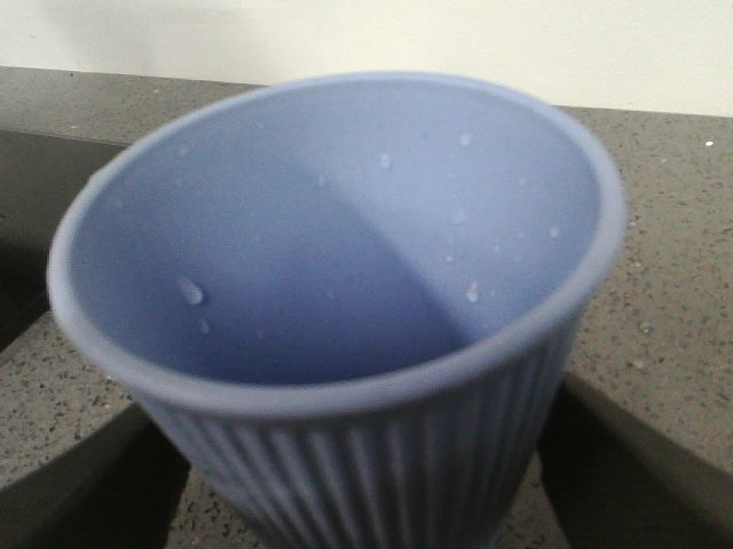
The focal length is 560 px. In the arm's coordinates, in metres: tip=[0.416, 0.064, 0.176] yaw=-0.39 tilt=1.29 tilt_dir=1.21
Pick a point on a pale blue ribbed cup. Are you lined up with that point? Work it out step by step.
Pale blue ribbed cup: at (335, 275)
Going straight down, the gripper lands at: (397, 543)
Offset right in the image ≈ -0.006 m
Offset up in the image ≈ 0.025 m
Image right, in the arm's axes = (cos(yaw), sin(yaw)) = (cos(-0.39), sin(-0.39)) = (0.925, -0.380)
Image up, in the arm's axes = (-sin(yaw), cos(yaw)) = (0.380, 0.925)
Move = offset right × image right + offset up × image up = -0.006 × (0.925, -0.380) + 0.025 × (0.380, 0.925) = (0.004, 0.025) m
New position = tip + move = (0.416, 0.064) + (0.004, 0.025) = (0.420, 0.089) m
Distance to move = √(0.004² + 0.025²) = 0.025 m
Lined up (within 0.02 m)? 0.025 ≥ 0.02, so no
